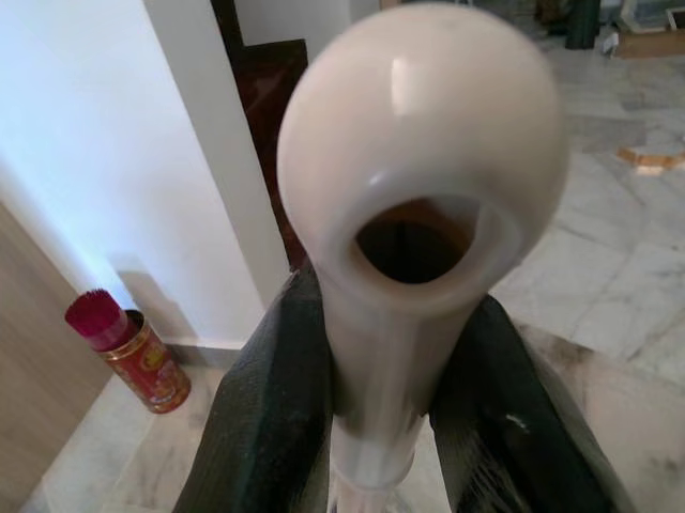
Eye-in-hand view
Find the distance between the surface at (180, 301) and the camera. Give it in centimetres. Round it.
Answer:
Approximately 86cm.
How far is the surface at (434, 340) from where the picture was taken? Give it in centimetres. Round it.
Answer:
About 6cm.
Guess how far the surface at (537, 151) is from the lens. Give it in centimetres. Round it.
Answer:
6cm, roughly.
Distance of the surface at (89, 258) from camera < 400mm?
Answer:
No
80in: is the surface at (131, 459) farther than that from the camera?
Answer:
No
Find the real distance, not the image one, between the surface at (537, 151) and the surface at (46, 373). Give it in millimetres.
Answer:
That's roughly 1034mm.
